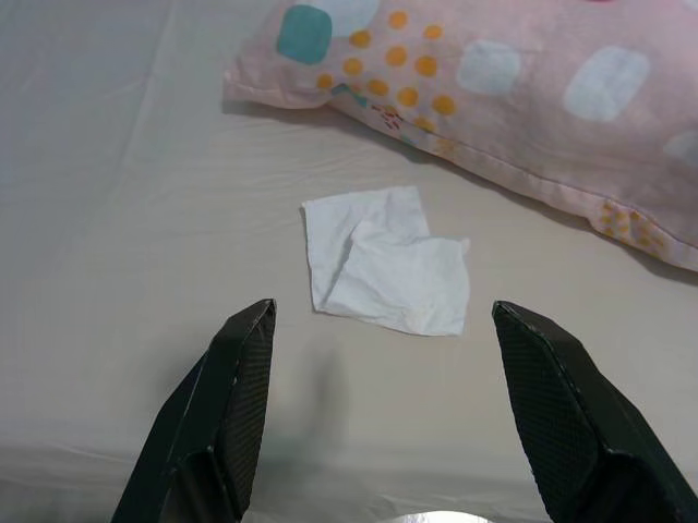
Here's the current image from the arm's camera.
Find the crumpled white tissue. Give the pixel, then the depth in cm.
=> [384, 265], 32.3 cm
